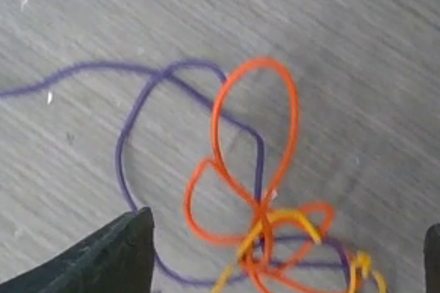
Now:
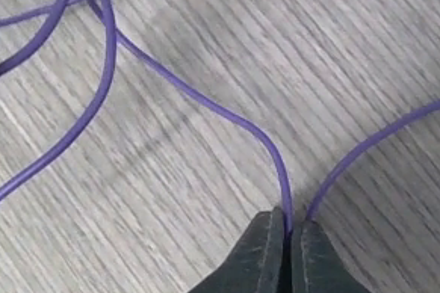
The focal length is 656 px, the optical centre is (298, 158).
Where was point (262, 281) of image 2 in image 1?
on the gripper
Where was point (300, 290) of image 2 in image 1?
on the gripper
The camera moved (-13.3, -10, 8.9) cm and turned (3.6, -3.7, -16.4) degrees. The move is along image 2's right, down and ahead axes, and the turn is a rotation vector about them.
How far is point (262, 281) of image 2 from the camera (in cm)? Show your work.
Same point in image 1: it moves with the camera, so can't triangulate
Estimated depth ~ 10.2 cm
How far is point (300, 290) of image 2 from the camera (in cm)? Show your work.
Same point in image 1: it moves with the camera, so can't triangulate
Estimated depth ~ 10.1 cm
